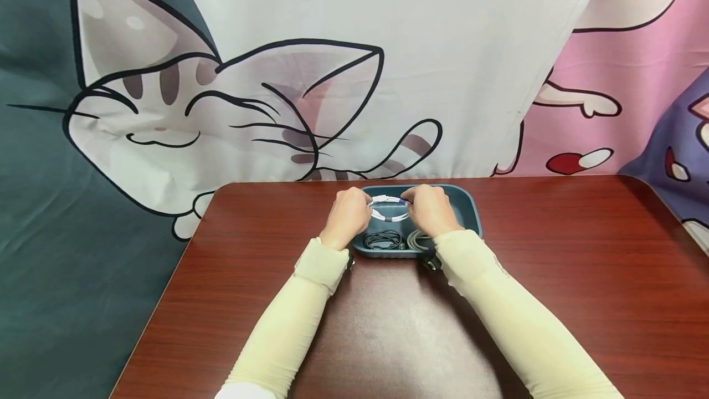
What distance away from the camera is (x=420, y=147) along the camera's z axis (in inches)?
21.48

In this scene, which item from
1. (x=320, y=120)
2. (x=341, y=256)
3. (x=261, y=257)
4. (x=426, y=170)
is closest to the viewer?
(x=341, y=256)

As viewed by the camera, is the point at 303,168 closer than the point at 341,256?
No

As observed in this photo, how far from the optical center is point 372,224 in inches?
22.03

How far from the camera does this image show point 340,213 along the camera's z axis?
40.1cm

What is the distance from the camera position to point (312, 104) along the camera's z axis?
0.452 m

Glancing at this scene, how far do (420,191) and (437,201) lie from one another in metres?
0.033

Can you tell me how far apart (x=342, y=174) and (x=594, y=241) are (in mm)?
531

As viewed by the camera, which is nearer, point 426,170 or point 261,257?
point 261,257

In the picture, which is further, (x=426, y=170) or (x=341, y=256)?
(x=426, y=170)

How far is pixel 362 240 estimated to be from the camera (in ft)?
1.719

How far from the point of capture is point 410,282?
47.8 centimetres

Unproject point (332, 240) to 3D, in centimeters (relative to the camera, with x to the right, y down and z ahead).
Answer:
(-3.4, 6.5, 37.1)

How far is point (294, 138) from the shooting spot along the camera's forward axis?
526 millimetres

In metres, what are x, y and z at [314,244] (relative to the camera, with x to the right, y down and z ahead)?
(-0.059, 0.070, 0.370)

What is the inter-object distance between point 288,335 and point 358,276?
19.8 centimetres

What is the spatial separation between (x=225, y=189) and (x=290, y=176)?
18.7 cm

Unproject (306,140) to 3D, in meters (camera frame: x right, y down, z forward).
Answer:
(-0.100, -0.134, 0.525)

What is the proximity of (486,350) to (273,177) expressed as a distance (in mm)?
582

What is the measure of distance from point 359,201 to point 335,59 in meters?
0.239

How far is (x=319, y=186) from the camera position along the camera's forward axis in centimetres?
66.7

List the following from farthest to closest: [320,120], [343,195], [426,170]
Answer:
[426,170] → [320,120] → [343,195]

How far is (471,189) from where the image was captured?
0.613 meters
